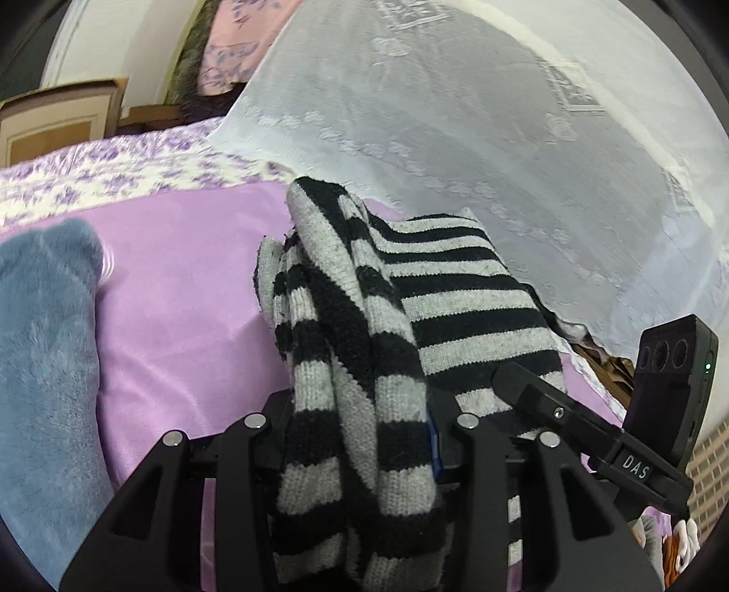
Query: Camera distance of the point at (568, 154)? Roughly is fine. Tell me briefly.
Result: In this image, the depth of the point at (568, 154) is roughly 47 centimeters.
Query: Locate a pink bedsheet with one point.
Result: (182, 296)
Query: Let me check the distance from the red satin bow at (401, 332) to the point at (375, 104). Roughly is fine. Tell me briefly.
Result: No red satin bow in view, so I can't say.
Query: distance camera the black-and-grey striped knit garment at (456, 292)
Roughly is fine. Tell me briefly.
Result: From the lens, the black-and-grey striped knit garment at (456, 292) is about 14 centimeters away.
